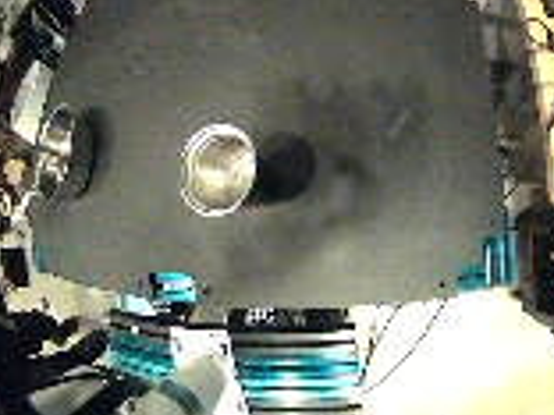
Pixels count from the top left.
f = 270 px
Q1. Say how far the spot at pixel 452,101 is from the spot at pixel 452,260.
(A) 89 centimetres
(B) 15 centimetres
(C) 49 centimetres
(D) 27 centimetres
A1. D

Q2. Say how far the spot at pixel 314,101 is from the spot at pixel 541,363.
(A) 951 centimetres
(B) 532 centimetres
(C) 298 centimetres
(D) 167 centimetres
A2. D

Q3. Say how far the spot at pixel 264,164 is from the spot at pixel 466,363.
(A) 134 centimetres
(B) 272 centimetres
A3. A

